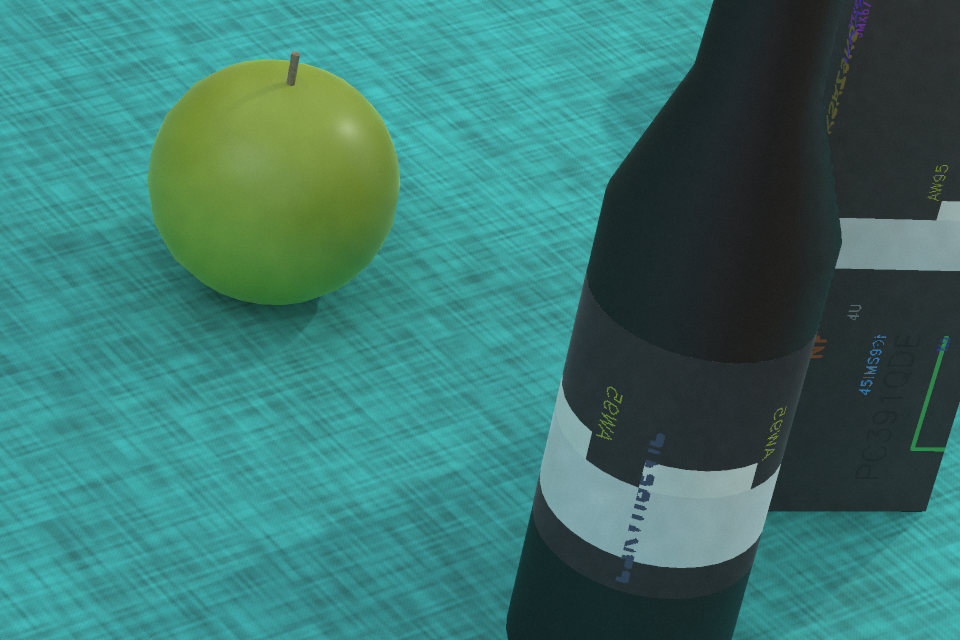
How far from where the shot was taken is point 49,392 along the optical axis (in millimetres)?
1005

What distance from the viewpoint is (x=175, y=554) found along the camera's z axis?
955 mm

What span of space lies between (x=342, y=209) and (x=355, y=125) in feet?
0.085

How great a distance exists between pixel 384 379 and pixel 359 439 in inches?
1.25

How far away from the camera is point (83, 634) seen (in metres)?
0.922

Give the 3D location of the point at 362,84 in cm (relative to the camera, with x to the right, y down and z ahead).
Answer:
(-3.9, -7.8, 117.3)

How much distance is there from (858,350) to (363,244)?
15.0cm

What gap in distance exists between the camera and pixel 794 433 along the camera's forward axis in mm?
1002

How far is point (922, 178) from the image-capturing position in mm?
958

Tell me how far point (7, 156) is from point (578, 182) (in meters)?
0.184

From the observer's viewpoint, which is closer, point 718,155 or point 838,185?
point 718,155

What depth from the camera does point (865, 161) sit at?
95.0 cm

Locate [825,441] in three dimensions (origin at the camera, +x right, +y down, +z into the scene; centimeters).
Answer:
(9.8, 3.4, 100.6)

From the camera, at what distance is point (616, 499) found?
89.7 centimetres

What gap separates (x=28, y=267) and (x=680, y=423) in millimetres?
256

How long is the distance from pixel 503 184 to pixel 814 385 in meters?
0.179

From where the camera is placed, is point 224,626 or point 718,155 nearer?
point 718,155

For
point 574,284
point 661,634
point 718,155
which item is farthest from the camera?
point 574,284

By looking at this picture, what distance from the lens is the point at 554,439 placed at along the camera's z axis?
2.993 ft

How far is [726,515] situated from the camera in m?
0.900

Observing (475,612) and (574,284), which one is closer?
(475,612)

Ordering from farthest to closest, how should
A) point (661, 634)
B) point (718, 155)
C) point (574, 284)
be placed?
1. point (574, 284)
2. point (661, 634)
3. point (718, 155)

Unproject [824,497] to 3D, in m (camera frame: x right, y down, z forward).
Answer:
(0.099, 0.051, 1.018)
